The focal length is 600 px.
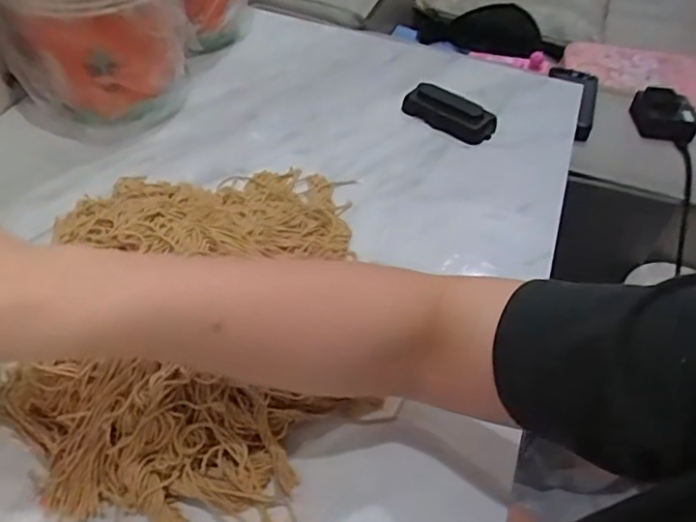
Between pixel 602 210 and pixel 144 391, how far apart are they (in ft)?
1.896

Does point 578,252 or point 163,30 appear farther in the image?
point 578,252

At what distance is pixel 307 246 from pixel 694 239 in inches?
21.18

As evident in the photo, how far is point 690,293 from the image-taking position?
0.292 metres

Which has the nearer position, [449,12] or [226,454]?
[226,454]

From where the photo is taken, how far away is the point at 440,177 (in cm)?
61.2

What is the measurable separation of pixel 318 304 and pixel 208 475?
14.7 centimetres

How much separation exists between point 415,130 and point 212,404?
41.4 centimetres

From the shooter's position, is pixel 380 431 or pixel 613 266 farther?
pixel 613 266

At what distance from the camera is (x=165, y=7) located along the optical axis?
1.952 ft

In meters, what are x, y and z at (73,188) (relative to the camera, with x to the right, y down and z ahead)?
(-0.261, -0.069, 0.570)

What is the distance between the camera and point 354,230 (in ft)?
1.891

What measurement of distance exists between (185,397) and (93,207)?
0.805ft

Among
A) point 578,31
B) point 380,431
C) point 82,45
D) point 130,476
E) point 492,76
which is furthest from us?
point 578,31

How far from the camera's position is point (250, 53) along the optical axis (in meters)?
0.753

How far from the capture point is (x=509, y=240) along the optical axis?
577 millimetres

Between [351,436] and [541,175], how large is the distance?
0.359 m

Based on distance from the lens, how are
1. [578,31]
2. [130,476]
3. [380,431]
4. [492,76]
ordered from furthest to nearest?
[578,31] → [492,76] → [380,431] → [130,476]

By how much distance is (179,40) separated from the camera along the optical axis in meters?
0.631

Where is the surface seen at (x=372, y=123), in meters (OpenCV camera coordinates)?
(0.028, -0.158, 0.687)

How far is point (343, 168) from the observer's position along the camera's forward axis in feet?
2.109

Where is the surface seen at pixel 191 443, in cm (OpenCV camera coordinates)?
(-9.8, 11.5, 37.6)

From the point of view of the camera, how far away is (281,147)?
653 mm
